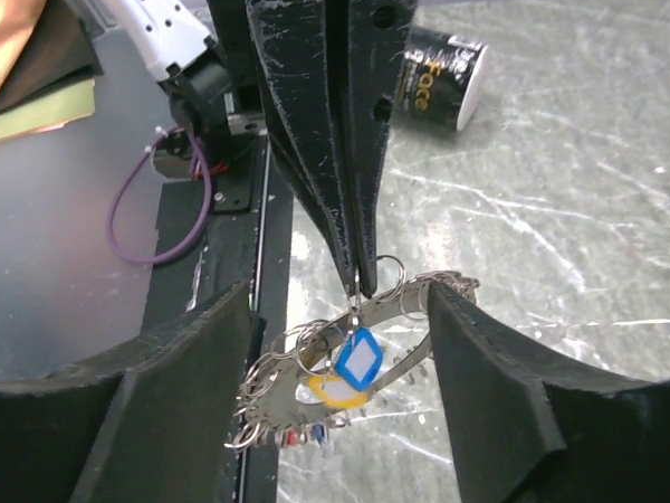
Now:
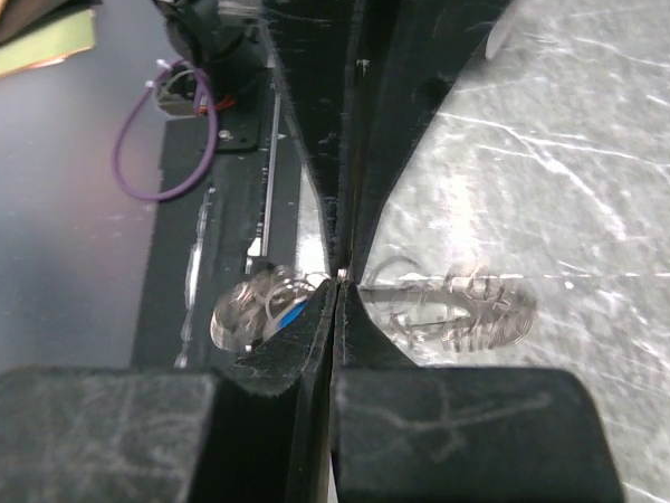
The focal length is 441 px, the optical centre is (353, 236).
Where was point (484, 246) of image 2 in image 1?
hidden
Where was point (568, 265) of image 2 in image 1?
[537, 316]
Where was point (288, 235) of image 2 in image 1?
[278, 291]
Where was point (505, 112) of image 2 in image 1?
[475, 177]
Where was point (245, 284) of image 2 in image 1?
hidden
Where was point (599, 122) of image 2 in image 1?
[557, 186]
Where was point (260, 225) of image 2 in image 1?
[252, 281]
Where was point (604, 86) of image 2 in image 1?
[560, 154]
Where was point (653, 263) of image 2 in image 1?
[611, 313]
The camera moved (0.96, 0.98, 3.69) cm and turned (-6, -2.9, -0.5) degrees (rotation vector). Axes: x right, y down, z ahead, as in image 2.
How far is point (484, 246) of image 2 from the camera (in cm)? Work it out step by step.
Match in image 1: hidden, so can't triangulate
Estimated depth ≈ 41.9 cm
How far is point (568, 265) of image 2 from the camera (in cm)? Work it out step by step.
Match in image 1: (537, 316)
Lens distortion: small
Without the rotation = (537, 316) rotated by (6, 2.9, 0.5) degrees = (561, 272)
Shift in x = 561 - 568 = -7 px, too small to triangulate
Estimated depth ≈ 40.3 cm
